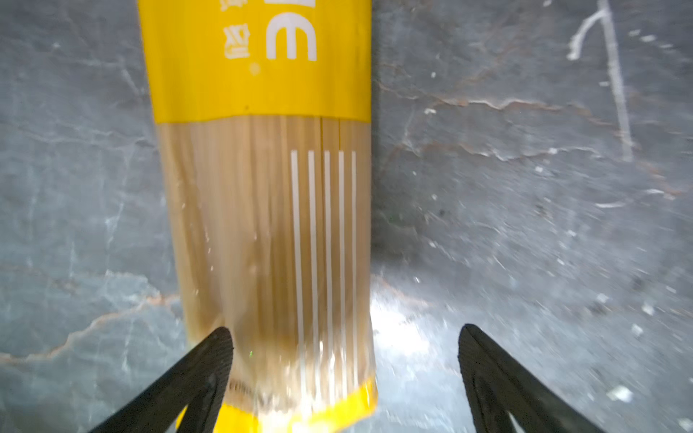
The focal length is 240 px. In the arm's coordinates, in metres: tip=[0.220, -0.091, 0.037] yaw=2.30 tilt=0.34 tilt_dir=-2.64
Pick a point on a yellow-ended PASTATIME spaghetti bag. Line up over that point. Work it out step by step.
Yellow-ended PASTATIME spaghetti bag: at (258, 69)
Going straight down, the gripper lands at: (346, 344)
Error right in the picture ~ -0.027 m
Error up in the picture ~ 0.093 m
Picture right, in the arm's axes = (cos(yaw), sin(yaw)) = (cos(2.30), sin(2.30)) = (-0.666, 0.746)
Picture up, in the arm's axes = (-sin(yaw), cos(yaw)) = (-0.746, -0.666)
Move = error right * picture right + error up * picture up = -0.027 * (-0.666, 0.746) + 0.093 * (-0.746, -0.666) = (-0.051, -0.082) m
Target = tip + move = (0.220, -0.091) + (-0.051, -0.082) = (0.169, -0.173) m
Length of the move = sqrt((-0.051)**2 + (-0.082)**2) = 0.097 m
Already lined up (within 0.02 m)? 0.097 >= 0.02, so no
